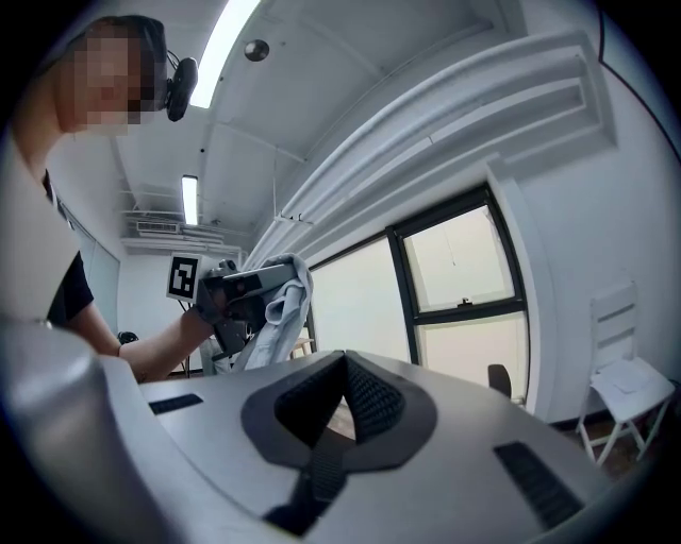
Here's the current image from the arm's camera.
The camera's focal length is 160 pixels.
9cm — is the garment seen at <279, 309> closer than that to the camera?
no
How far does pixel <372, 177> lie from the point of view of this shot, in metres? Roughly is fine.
1.09m
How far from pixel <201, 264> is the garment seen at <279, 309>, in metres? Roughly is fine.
0.12m
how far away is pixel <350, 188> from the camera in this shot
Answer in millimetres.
1176mm
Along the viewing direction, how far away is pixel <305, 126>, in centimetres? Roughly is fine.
160cm
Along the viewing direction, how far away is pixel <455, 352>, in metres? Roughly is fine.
1.07m
